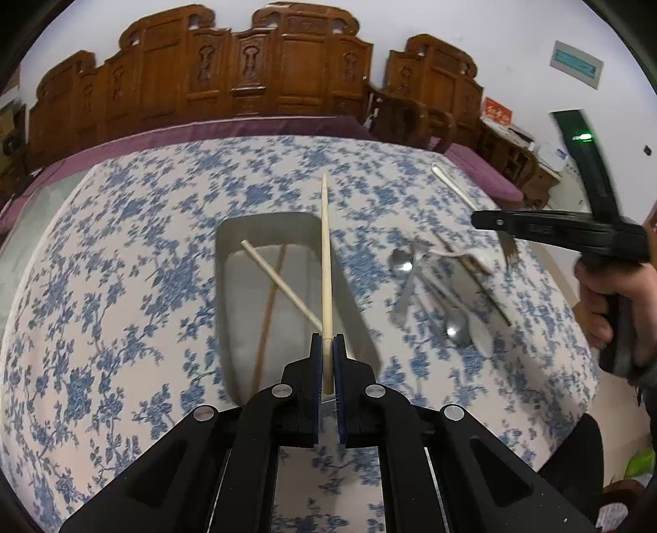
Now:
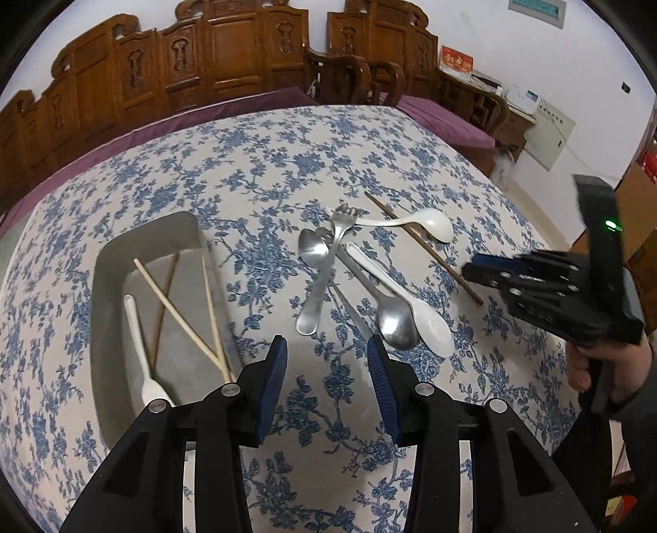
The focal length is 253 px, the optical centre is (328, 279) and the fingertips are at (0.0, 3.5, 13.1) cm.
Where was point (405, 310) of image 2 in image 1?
[464, 320]
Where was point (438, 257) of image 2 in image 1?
[482, 287]
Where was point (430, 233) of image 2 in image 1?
[479, 265]
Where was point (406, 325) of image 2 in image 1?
[463, 330]
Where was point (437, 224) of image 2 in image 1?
[483, 260]
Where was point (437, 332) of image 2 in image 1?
[482, 339]
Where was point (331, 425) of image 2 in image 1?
[414, 395]
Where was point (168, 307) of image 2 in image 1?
[286, 290]
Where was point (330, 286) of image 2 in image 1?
[412, 295]
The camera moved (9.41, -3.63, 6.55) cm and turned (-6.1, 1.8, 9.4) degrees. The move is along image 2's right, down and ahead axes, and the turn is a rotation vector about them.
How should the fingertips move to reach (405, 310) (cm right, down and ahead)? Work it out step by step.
In image 1: (464, 320)
Lens distortion: too large to triangulate
Depth ≈ 22.5 cm
Right of the camera ≈ 7.2 cm
Down from the camera ≈ 2.9 cm
Offset = (right, down, depth) - fingertips = (7.2, 2.9, 22.5) - (0.0, 3.5, 13.1) = (7.2, -0.6, 9.4) cm
Would the fingertips close on that exact spot? no
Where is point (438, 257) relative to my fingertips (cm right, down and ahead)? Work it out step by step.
In image 1: (482, 287)
Lens distortion: too large to triangulate
Depth ≈ 27.7 cm
Right of the camera ≈ 13.0 cm
Down from the camera ≈ -2.5 cm
Offset = (right, down, depth) - fingertips = (13.0, -2.5, 27.7) - (0.0, 3.5, 13.1) = (13.0, -6.0, 14.6) cm
Would the fingertips close on that exact spot? no
